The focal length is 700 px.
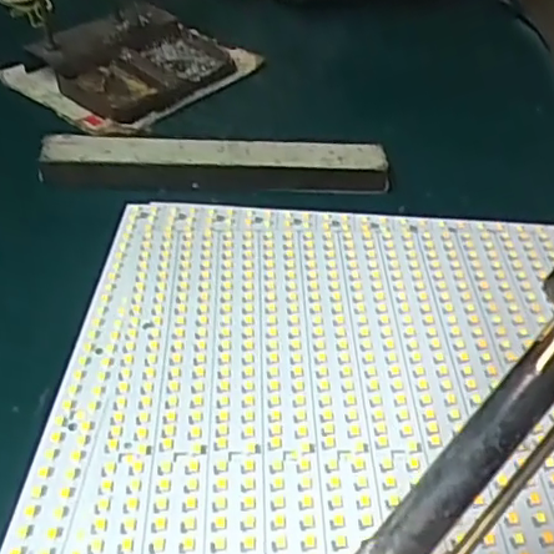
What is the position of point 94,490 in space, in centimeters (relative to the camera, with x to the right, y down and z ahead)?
(-5.8, 6.8, 22.1)

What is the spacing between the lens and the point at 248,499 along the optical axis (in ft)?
0.72

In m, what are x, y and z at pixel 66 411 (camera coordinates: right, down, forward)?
(-0.074, 0.047, 0.245)

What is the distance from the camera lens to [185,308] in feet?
0.93

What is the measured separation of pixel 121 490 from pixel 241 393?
5.4 centimetres

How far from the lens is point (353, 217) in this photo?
12.90 inches

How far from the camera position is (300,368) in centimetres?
26.0

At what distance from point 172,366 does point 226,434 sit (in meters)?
0.04

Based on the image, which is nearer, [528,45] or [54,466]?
[54,466]

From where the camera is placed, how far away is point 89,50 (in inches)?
19.38

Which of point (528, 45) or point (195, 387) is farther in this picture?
point (528, 45)

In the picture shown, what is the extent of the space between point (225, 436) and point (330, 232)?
120 mm

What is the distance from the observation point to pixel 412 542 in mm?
160

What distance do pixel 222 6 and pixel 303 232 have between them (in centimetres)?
36.7

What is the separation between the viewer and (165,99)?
46.8 cm

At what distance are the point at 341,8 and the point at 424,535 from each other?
51.7cm

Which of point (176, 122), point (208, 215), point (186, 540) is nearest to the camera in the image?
point (186, 540)

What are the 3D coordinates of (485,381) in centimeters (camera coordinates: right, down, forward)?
(7.7, 3.9, 25.8)

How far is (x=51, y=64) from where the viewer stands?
0.48 metres

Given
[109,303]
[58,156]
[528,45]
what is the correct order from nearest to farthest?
[109,303], [58,156], [528,45]

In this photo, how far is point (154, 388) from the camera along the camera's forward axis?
0.826ft

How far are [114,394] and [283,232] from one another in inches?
4.34
